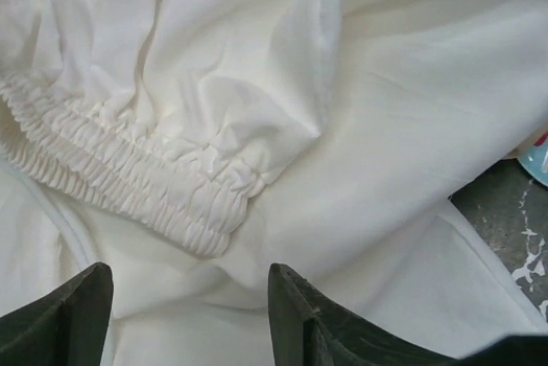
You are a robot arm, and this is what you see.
Prompt: Is the white fabric at (150, 82) to the gripper's left or to its right?
Response: left

Prompt: Tell me the along-axis distance from the gripper's tips to the white fabric at (150, 82). Use metres.
Response: 0.103

